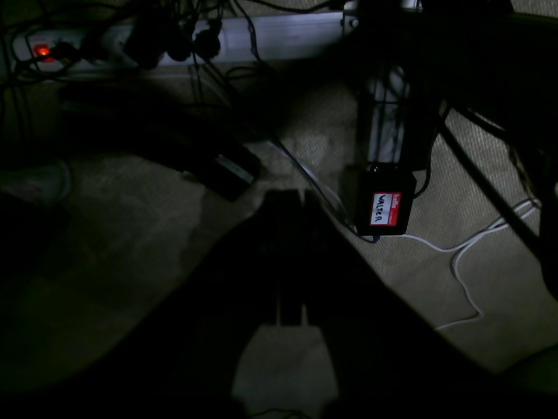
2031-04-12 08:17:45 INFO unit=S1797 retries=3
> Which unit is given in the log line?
S1797
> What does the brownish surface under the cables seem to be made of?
It seems to be made of woven fabric or carpet.
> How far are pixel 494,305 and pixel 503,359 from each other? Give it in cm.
Approximately 25.8 cm.
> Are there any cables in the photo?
Yes, there are several cables in the photo.
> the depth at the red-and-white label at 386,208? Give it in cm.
About 59.3 cm.
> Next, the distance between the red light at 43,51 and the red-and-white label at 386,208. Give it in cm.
Roughly 62.1 cm in a straight line.
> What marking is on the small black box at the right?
A red and white label with dark writing
